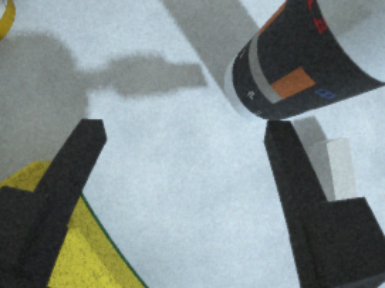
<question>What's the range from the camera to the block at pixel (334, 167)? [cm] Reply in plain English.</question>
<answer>The estimated depth of the block at pixel (334, 167) from the camera is 14.1 centimeters.</answer>
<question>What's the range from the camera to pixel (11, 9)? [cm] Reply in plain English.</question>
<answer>The estimated depth of pixel (11, 9) from the camera is 12.3 centimeters.</answer>
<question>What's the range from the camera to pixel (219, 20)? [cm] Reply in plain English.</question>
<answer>The estimated depth of pixel (219, 20) from the camera is 15.6 centimeters.</answer>
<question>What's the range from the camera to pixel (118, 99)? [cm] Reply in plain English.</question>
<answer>The estimated depth of pixel (118, 99) from the camera is 14.1 centimeters.</answer>
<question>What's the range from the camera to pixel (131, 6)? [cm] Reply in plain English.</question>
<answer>The estimated depth of pixel (131, 6) from the camera is 14.5 centimeters.</answer>
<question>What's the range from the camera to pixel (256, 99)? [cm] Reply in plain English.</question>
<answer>The estimated depth of pixel (256, 99) from the camera is 12.3 centimeters.</answer>
